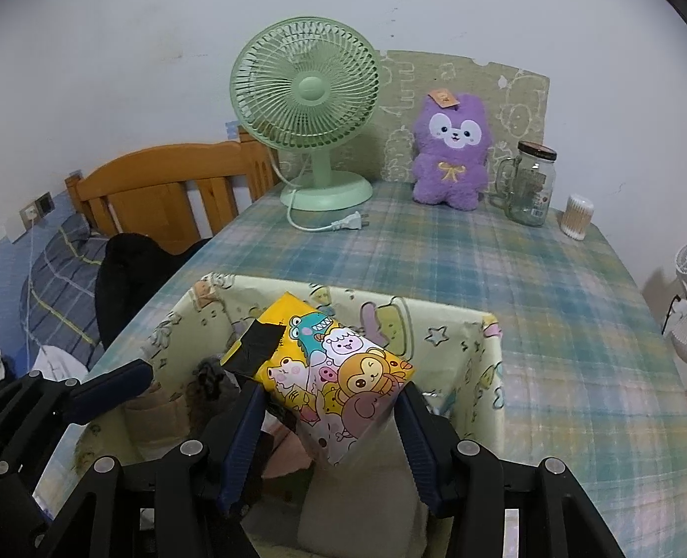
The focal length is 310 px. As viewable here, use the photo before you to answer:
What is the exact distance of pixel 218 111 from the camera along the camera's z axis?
615 mm

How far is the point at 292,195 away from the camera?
545 millimetres

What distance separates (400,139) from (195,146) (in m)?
0.496

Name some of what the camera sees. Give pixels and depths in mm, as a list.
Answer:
- pale yellow cartoon-print fabric box [461, 347]: 169 mm
- yellow cartoon tissue pack [332, 362]: 116 mm
- white pillow-like pack [362, 516]: 115 mm

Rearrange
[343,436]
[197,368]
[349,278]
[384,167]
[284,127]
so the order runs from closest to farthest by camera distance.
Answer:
[343,436], [197,368], [349,278], [284,127], [384,167]

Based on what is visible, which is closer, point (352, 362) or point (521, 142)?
point (352, 362)

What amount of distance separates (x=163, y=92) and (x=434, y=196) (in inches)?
28.52

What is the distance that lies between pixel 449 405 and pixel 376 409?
0.111 m

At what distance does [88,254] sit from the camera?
0.775 metres

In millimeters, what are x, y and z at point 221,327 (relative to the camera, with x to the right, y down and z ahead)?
(-92, 35, 215)

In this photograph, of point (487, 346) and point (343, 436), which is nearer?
point (343, 436)

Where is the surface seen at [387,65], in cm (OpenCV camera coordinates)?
(8.9, -42.2, 48.8)

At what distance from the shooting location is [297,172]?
67.6 cm

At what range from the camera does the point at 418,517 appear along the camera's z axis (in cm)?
10.8

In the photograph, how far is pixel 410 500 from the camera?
0.113 meters

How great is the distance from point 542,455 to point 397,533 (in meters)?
0.154

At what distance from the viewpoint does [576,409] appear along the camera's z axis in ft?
0.659

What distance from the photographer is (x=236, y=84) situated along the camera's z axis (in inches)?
13.95
